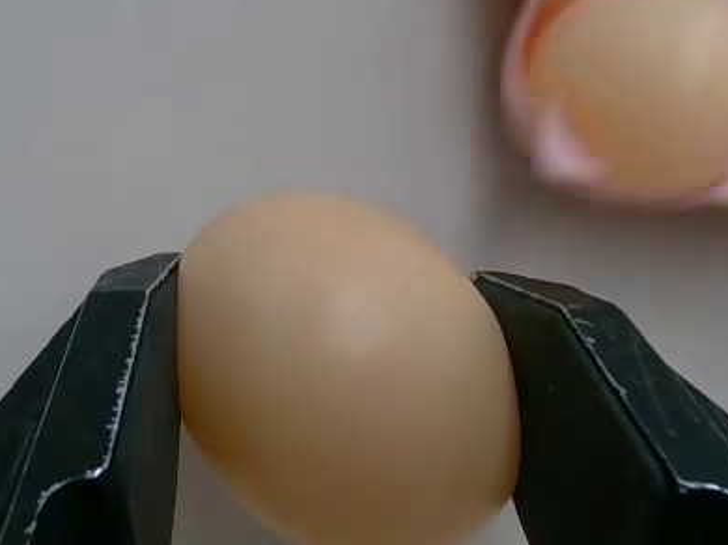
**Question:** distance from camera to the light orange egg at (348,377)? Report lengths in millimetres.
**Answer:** 78 millimetres.

